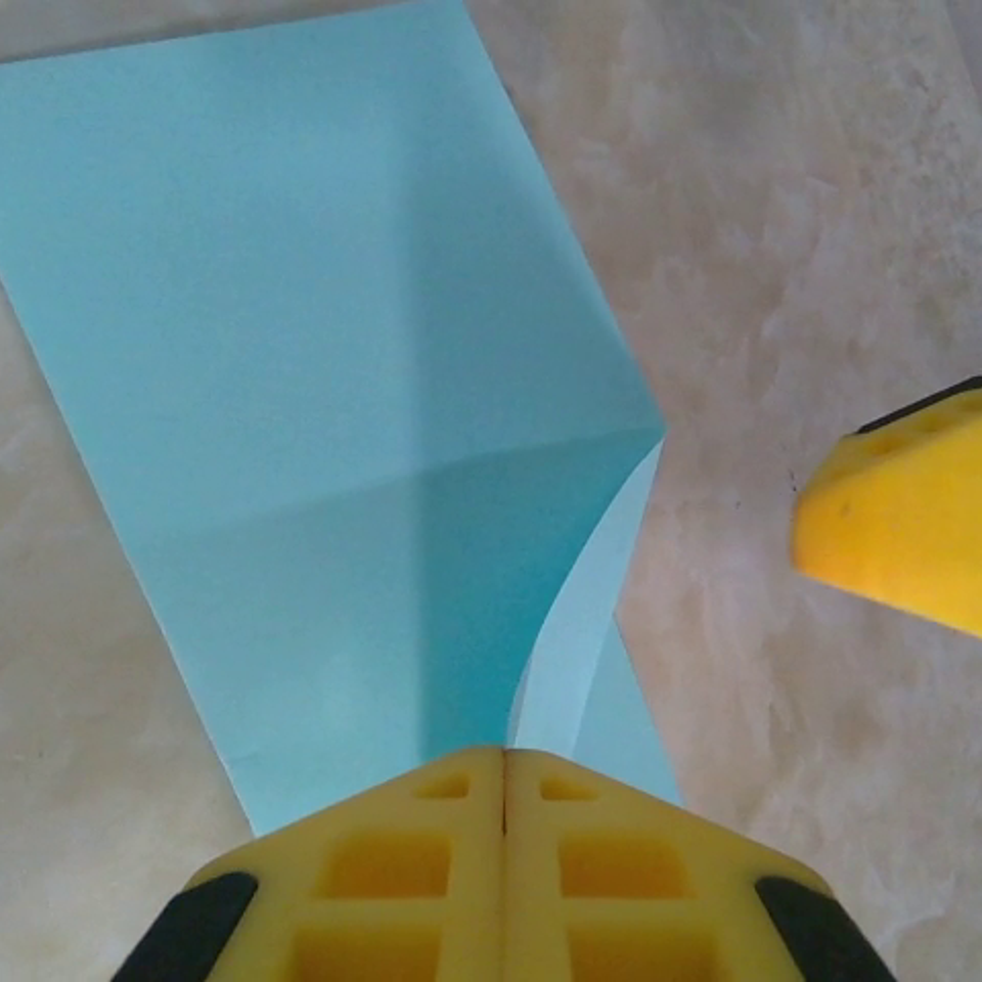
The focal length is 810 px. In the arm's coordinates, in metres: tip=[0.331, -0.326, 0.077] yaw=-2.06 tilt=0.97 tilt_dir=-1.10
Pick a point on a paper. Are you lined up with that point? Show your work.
Paper: at (350, 389)
Where the gripper would land if lowered vertically: (287, 771)
Gap right in the image ~ 0.006 m
Gap up in the image ~ 0.071 m
Image right, in the arm's axes = (cos(yaw), sin(yaw)) = (cos(-2.06), sin(-2.06)) = (-0.470, -0.883)
Image up, in the arm's axes = (-sin(yaw), cos(yaw)) = (0.883, -0.470)
Move = gap right * image right + gap up * image up = 0.006 * (-0.470, -0.883) + 0.071 * (0.883, -0.470) = (0.060, -0.039) m
New position = tip + move = (0.331, -0.326) + (0.060, -0.039) = (0.391, -0.365) m
Distance to move = sqrt(0.060**2 + (-0.039)**2) = 0.072 m
Lined up (within 0.02 m)? 0.072 >= 0.02, so no
